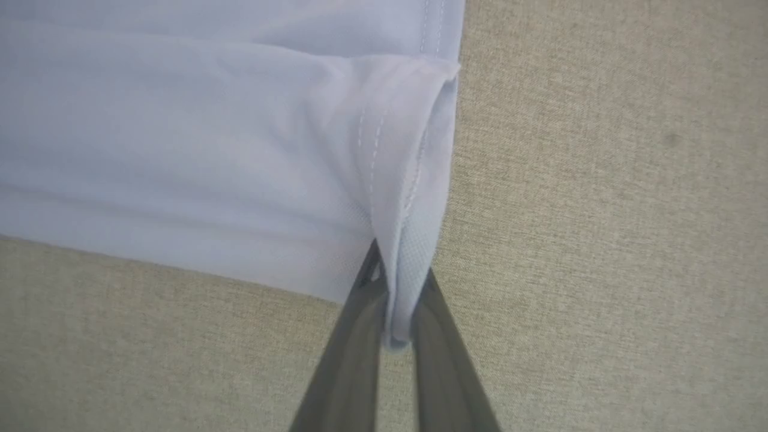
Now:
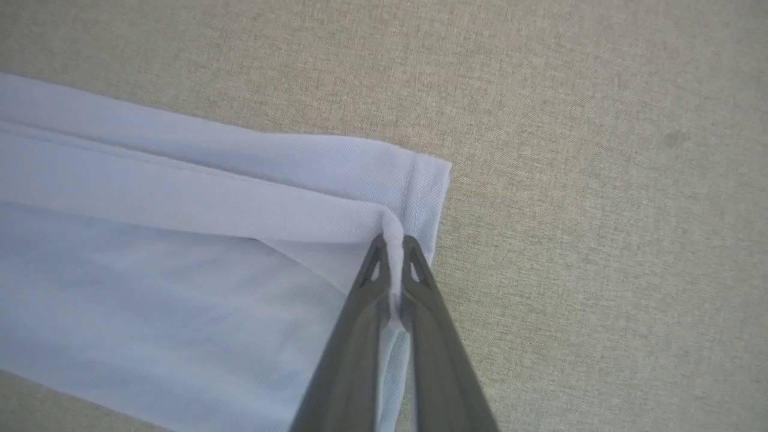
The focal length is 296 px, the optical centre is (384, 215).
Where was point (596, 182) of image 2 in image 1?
[631, 110]
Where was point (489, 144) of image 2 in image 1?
[518, 69]
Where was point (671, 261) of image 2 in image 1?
[707, 196]
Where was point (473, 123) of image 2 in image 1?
[501, 45]
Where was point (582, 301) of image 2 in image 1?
[618, 239]
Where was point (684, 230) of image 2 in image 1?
[719, 163]
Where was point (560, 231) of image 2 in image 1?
[596, 164]
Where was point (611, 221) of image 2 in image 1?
[647, 152]
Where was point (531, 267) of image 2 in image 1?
[566, 204]
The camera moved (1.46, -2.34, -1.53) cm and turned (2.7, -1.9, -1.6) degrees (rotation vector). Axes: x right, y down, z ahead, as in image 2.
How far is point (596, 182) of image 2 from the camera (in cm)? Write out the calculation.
In image 1: (631, 110)
Lens distortion: small
With the camera's turn undone = (631, 110) rotated by (-2.7, 1.9, 1.6) degrees = (647, 130)
Disparity in y = 130 − 182 = -52 px
Pixels from centre = 130 − 215 = -85 px
Depth = (focal length × move down − pixels from centre × move ahead) ÷ disparity = (296 × (-2.34) − (-85) × (-1.53)) ÷ (-52) = (-692.64 − 130.05) ÷ (-52) = -822.69 ÷ (-52) = 15.8 cm
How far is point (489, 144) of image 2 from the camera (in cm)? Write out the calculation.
In image 1: (518, 69)
Lens distortion: small
With the camera's turn undone = (518, 69) rotated by (-2.7, 1.9, 1.6) degrees = (531, 88)
Disparity in y = 88 − 144 = -56 px
Pixels from centre = 88 − 215 = -127 px
Depth = (focal length × move down − pixels from centre × move ahead) ÷ disparity = (296 × (-2.34) − (-127) × (-1.53)) ÷ (-56) = (-692.64 − 194.31) ÷ (-56) = -886.95 ÷ (-56) = 15.8 cm
